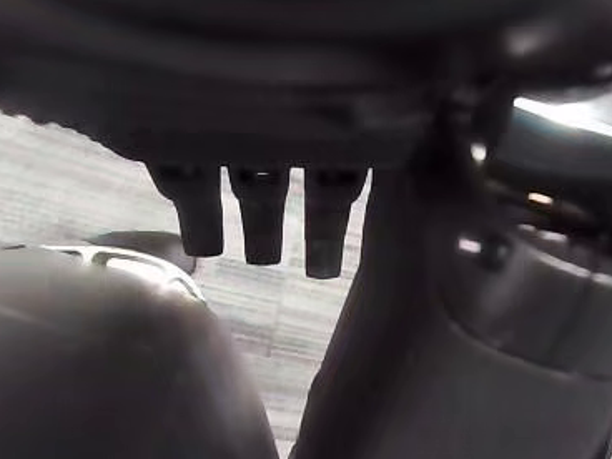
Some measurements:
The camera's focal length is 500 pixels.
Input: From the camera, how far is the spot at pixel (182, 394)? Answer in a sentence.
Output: The image puts the spot at pixel (182, 394) at a depth of 0.076 m.
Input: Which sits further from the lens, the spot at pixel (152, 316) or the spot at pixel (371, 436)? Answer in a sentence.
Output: For the spot at pixel (371, 436) versus the spot at pixel (152, 316), the deeper object is the spot at pixel (152, 316).
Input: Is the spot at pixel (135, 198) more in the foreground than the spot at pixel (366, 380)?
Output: no
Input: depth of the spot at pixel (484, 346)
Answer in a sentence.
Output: Seen from the camera, the spot at pixel (484, 346) lies at a depth of 0.052 m.
